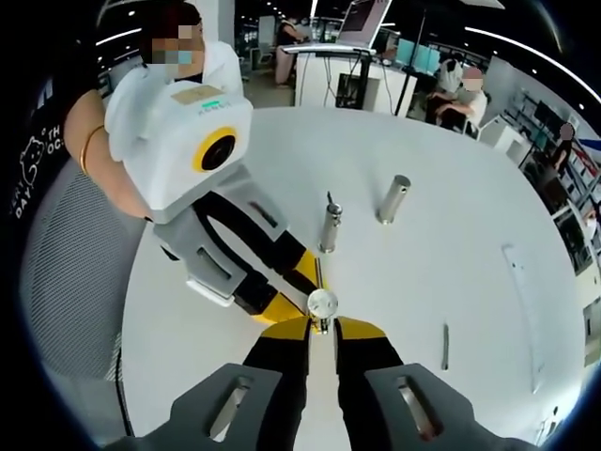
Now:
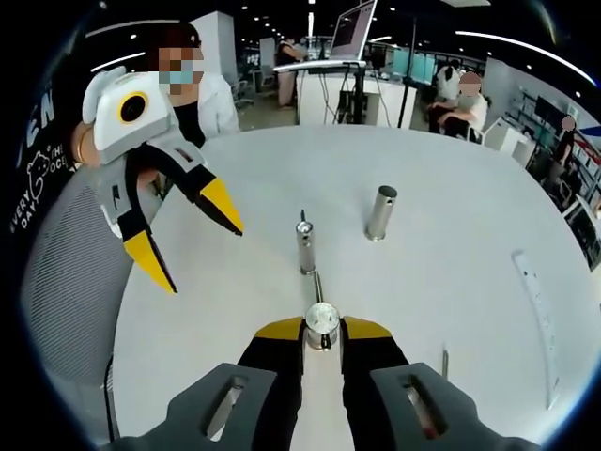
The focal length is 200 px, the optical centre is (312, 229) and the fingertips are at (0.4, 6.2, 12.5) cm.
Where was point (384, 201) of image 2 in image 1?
[398, 189]
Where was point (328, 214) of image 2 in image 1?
[342, 196]
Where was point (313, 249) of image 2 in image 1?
[337, 229]
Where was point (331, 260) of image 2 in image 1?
[345, 240]
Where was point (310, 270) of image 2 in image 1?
[329, 248]
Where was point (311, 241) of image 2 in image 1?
[339, 221]
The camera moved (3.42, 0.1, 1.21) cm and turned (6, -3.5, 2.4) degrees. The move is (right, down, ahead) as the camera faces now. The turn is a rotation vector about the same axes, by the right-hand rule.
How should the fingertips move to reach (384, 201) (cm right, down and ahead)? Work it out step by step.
In image 1: (398, 189)
Lens distortion: too large to triangulate
Estimated depth ≈ 18.1 cm
Right of the camera ≈ 6.8 cm
Down from the camera ≈ -2.7 cm
Offset = (right, down, depth) - fingertips = (6.8, -2.7, 18.1) - (0.4, 6.2, 12.5) = (6.4, -8.9, 5.6) cm
Between the fingers? no
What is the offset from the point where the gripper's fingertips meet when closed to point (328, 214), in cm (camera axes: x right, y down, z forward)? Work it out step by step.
In image 1: (342, 196)
Lens distortion: small
Corrected for the turn = (342, 196) rotated by (-6, 3.5, -2.4) degrees = (353, 216)
Disparity in x = 353 - 328 = 25 px
Pixels from centre = 353 - 312 = 41 px
Depth = (focal length × move right - pixels from centre × move ahead) / disparity = (200 × 3.42 - 41 × 1.21) / 25 = (684 - 49.61) / 25 = 634.39 / 25 = 25.4 cm
Right of the camera = (x - centre x) × depth / focal length = (328 - 312) × 25.4 / 200 = 2.0 cm
Down from the camera = (y - centre y) × depth / focal length = (214 - 229) × 25.4 / 200 = -1.9 cm
Offset = (right, down, depth) - fingertips = (2.0, -1.9, 25.4) - (0.4, 6.2, 12.5) = (1.6, -8.1, 12.9) cm
Between the fingers? no
